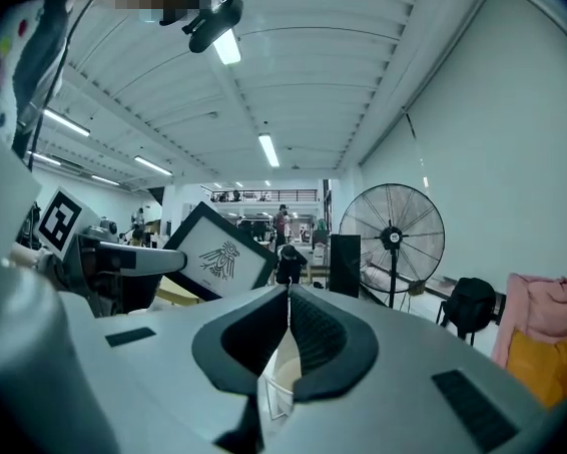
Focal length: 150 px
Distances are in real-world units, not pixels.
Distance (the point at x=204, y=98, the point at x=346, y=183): 3.43 m.
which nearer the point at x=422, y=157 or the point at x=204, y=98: The point at x=422, y=157.
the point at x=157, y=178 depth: 4.40 m.
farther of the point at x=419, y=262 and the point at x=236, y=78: The point at x=236, y=78.
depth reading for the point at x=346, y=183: 3.53 m.
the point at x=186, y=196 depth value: 4.75 m.
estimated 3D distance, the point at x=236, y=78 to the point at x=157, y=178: 4.99 m.
